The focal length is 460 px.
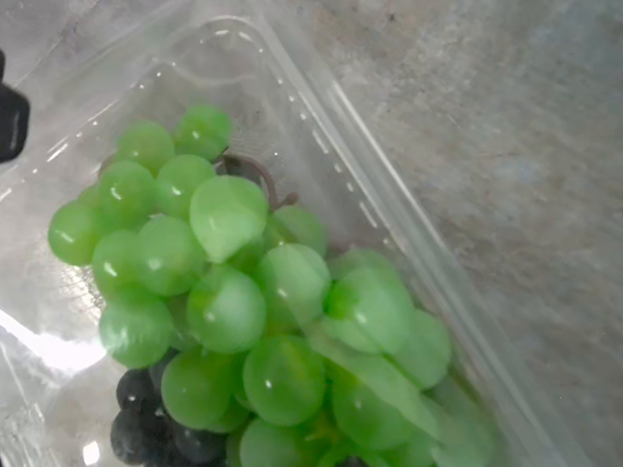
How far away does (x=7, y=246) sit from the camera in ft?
0.638

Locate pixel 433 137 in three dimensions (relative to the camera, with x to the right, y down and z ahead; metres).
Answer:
(0.042, -0.034, 0.192)

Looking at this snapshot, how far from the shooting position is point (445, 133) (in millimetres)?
192

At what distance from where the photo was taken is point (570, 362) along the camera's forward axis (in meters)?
0.189

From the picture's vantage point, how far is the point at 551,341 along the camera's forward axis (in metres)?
0.190

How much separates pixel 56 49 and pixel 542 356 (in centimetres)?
23.0

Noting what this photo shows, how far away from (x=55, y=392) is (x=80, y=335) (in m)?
0.028

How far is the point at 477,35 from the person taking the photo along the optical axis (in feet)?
0.635

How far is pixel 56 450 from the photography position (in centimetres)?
19.0

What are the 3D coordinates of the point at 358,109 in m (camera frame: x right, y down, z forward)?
(0.016, -0.046, 0.193)

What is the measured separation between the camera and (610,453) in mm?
188

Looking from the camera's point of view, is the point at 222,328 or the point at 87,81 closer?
the point at 222,328

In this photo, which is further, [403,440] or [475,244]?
[475,244]

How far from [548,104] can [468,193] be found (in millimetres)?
40

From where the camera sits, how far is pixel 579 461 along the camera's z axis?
188 mm

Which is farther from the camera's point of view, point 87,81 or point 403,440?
point 87,81

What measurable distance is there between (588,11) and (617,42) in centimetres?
1.4

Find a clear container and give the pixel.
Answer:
(295, 111)
